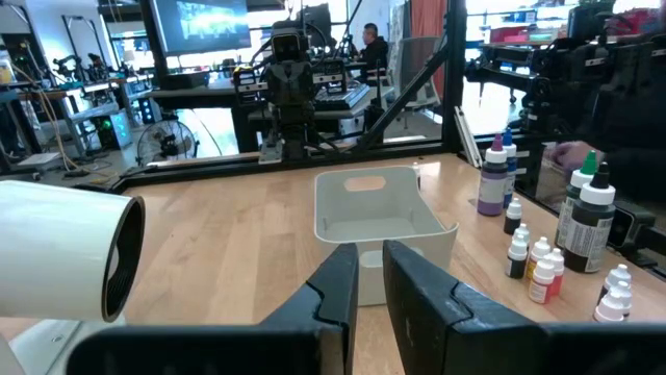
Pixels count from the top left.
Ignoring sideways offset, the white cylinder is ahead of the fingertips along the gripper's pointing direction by 5 inches.
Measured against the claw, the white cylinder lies left.
